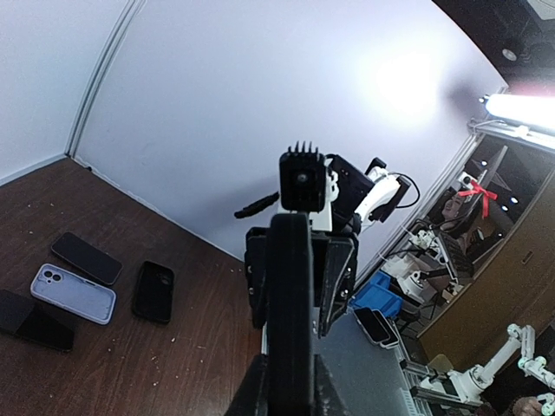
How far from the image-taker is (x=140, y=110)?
2.342ft

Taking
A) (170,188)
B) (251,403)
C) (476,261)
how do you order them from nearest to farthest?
(251,403)
(170,188)
(476,261)

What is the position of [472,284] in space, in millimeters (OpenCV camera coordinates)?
(1967, 709, 2594)

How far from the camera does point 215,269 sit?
72.8cm

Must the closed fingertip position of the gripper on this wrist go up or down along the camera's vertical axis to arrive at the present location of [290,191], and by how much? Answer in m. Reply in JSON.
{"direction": "up", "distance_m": 0.074}

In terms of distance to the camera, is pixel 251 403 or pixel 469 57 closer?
pixel 251 403

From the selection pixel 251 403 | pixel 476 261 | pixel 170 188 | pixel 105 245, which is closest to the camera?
pixel 251 403

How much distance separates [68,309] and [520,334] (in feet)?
3.901

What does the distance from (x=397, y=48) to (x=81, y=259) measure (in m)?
0.901

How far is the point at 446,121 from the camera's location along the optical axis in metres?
0.734

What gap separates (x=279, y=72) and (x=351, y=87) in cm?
19.2

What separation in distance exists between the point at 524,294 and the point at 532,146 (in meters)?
2.397

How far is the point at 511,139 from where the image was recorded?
0.559 meters

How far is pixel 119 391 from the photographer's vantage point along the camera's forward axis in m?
0.327

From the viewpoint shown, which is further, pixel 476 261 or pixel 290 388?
pixel 476 261

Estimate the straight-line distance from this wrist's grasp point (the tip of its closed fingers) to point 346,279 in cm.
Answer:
17.5

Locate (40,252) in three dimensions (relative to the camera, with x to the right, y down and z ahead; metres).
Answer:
(-0.460, 0.066, 0.413)

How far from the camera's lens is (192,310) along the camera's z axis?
1.844 feet

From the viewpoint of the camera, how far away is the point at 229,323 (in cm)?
59.3

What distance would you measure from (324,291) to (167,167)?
2.321 feet

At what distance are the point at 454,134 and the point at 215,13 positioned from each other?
0.756m

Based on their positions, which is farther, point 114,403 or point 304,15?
point 304,15

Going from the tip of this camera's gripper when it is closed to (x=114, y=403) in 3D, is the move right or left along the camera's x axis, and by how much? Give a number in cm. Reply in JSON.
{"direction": "left", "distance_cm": 24.4}

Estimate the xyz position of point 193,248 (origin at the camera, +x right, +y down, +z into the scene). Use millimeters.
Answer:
(-242, 82, 743)

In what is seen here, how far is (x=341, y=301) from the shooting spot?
0.251 meters

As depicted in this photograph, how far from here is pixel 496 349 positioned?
6.620 feet

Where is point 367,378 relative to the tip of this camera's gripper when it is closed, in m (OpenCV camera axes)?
(0.217, 0.375, 0.584)
